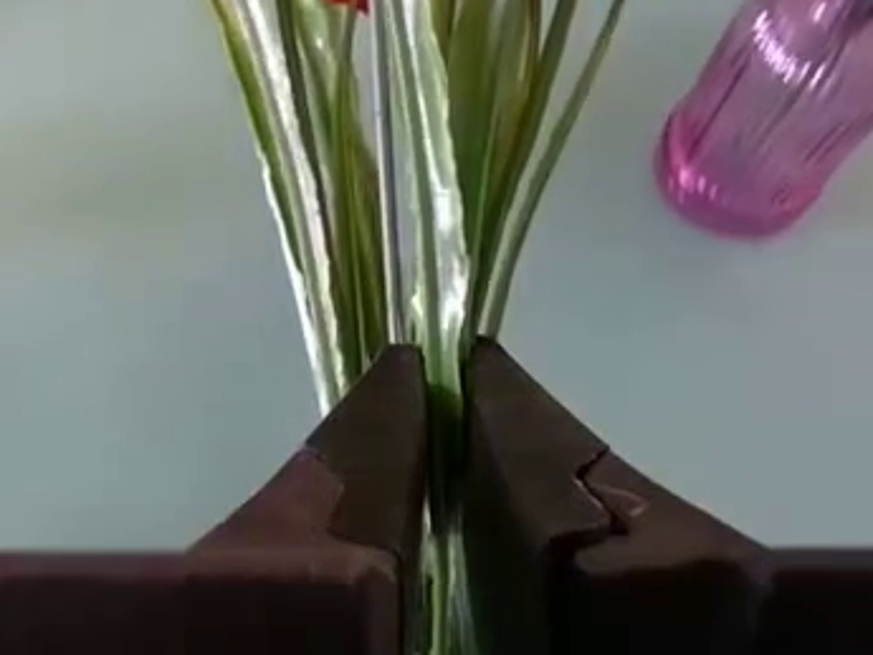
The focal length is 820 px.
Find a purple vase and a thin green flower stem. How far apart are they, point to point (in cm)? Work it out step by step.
Purple vase: at (816, 64), depth ~ 25.7 cm
Thin green flower stem: at (585, 74), depth ~ 35.8 cm
Gap in the image plane ~ 4.7 cm
Depth gap = 35.8 - 25.7 = 10.1 cm
Total distance = sqrt(gap in the image plane**2 + depth gap**2) = sqrt(4.7**2 + 10.1**2) = 11.1 cm
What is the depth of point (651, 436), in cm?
29.6
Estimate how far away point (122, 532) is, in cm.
28.2
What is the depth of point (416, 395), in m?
0.088
